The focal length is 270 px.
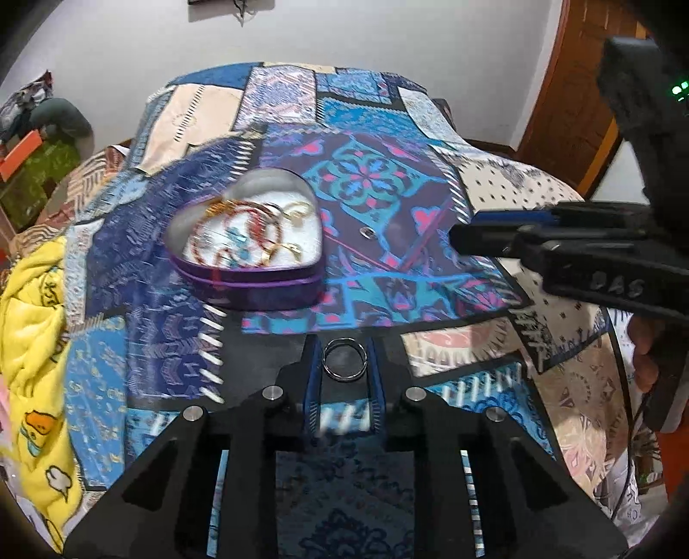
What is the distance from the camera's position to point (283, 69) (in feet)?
1.70

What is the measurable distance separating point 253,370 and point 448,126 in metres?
0.68

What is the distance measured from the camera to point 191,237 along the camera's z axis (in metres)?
0.14

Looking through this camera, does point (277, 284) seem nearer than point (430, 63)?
Yes

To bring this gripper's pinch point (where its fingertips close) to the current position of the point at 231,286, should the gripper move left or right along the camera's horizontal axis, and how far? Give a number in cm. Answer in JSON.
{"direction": "left", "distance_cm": 5.7}

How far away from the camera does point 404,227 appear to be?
0.643 feet

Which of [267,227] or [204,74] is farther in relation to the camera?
[204,74]

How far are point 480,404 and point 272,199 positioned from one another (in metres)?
0.17

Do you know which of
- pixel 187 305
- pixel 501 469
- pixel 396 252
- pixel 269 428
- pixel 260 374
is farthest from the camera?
pixel 396 252

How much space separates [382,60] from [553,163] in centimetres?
135.7

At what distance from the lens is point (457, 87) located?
1.25 meters

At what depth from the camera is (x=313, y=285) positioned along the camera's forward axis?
5.30 inches

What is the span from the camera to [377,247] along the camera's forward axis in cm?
18.0

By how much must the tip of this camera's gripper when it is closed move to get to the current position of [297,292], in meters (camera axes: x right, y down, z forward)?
(-0.024, -0.027, 0.003)

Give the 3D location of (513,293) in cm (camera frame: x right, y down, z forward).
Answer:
(12.7, 1.3, 17.1)

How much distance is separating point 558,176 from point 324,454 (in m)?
2.08

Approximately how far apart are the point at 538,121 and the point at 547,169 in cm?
39.2

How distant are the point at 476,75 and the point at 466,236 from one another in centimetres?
182.1

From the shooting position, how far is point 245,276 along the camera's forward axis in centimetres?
12.1

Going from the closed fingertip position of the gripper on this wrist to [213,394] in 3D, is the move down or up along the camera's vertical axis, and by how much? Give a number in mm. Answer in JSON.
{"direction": "down", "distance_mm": 23}

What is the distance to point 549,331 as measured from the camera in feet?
0.47

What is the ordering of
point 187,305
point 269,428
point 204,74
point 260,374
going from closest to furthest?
point 269,428
point 260,374
point 187,305
point 204,74

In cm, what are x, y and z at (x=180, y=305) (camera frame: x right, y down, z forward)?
(-10.0, 1.7, 13.7)

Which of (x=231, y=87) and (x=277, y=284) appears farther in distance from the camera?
(x=231, y=87)

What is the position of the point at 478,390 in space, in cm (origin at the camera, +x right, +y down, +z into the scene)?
(7.2, 6.1, 12.1)

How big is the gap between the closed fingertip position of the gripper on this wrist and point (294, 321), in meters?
0.03

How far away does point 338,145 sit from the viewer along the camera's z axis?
235 millimetres
